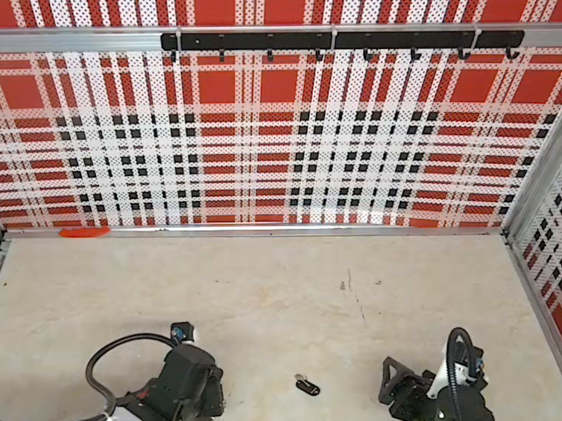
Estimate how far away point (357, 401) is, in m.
0.969
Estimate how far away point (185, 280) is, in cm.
116.1
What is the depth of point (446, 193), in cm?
122.9
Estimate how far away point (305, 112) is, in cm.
107.0
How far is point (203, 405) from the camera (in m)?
0.825
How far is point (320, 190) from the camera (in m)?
1.239
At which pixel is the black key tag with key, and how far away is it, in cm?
(303, 383), 98.9 cm
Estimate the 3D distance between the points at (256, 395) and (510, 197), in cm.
73.9
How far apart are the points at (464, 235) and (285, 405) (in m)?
0.632
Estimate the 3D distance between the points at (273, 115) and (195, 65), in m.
0.184
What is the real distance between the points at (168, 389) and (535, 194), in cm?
91.8
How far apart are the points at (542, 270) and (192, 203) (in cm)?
78.3
